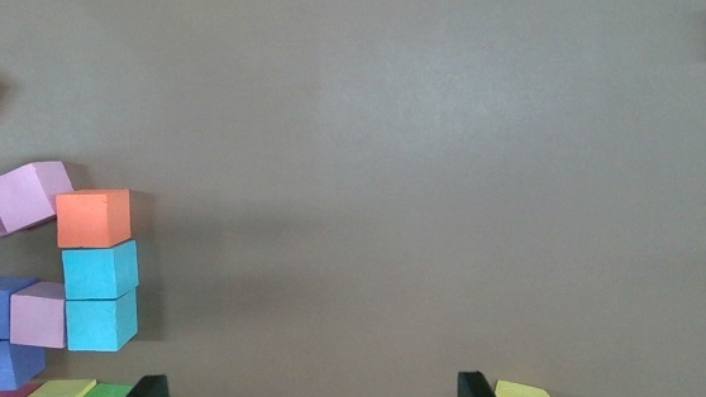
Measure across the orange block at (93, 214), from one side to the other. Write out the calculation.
Physical size: about 6.6 cm
Opposite edges: (93, 190), (93, 247)
Size in the image = 247 - 190 = 57 px
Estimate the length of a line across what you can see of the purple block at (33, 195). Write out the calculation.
Physical size: about 6.5 cm
Opposite edges: (21, 166), (43, 220)
Size in the image = sqrt((43 - 21)^2 + (220 - 166)^2) = 58 px
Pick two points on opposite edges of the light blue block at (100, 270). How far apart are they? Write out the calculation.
Physical size: about 5.8 cm
Opposite edges: (99, 249), (103, 298)
Size in the image = sqrt((103 - 99)^2 + (298 - 249)^2) = 49 px
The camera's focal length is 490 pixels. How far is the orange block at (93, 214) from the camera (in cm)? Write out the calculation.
Depth = focal length * physical size / size in the image = 490 * 6.6 / 57 = 56.7 cm
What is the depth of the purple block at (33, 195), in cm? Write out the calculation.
Depth = focal length * physical size / size in the image = 490 * 6.5 / 58 = 54.9 cm
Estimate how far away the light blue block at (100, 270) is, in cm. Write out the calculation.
Depth = focal length * physical size / size in the image = 490 * 5.8 / 49 = 58.0 cm
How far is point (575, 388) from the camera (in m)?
0.634
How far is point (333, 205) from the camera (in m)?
0.611
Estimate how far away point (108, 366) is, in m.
0.640
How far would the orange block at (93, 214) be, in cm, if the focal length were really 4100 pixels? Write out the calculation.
Depth = focal length * physical size / size in the image = 4100 * 6.6 / 57 = 474.7 cm
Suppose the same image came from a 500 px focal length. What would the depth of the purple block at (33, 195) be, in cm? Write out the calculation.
Depth = focal length * physical size / size in the image = 500 * 6.5 / 58 = 56.0 cm
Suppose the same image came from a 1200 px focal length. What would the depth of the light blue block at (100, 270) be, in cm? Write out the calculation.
Depth = focal length * physical size / size in the image = 1200 * 5.8 / 49 = 142.0 cm
